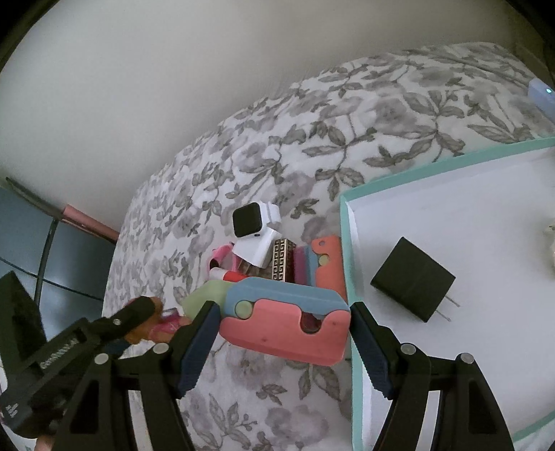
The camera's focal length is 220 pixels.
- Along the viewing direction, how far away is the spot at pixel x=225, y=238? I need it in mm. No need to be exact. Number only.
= 295
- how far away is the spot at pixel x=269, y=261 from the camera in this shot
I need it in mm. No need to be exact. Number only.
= 230
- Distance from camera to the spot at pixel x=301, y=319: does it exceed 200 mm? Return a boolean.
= false
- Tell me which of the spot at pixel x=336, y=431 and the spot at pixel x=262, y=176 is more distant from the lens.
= spot at pixel x=262, y=176
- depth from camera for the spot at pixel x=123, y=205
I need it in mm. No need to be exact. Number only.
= 989
